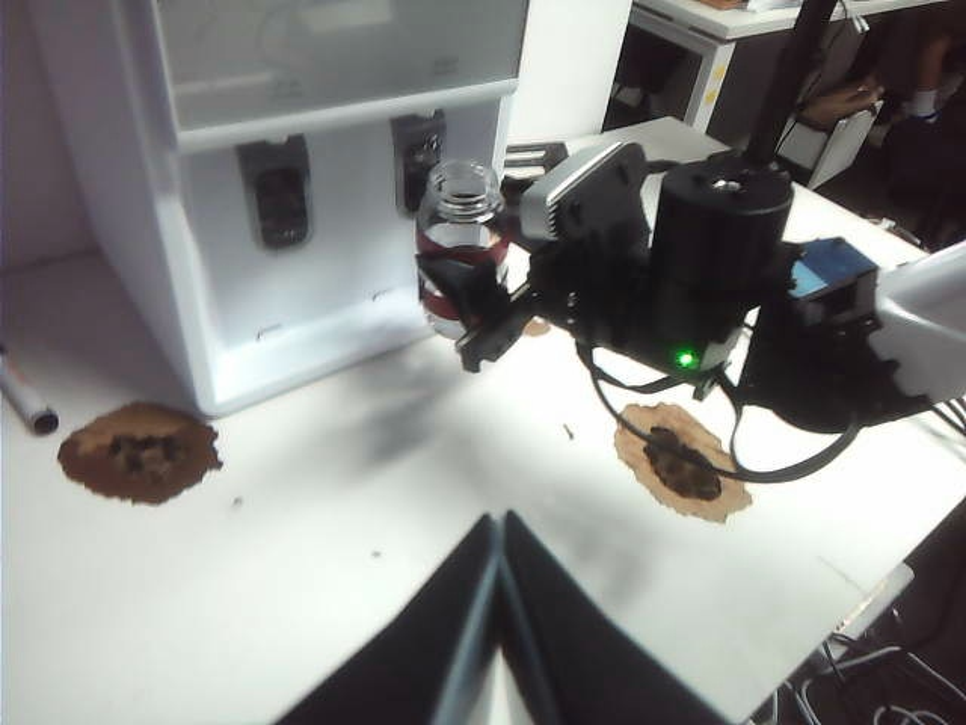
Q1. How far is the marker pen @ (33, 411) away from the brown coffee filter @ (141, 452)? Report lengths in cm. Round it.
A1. 8 cm.

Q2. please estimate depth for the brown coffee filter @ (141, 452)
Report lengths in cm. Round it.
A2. 48 cm.

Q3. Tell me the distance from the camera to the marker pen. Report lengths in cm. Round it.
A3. 48 cm.

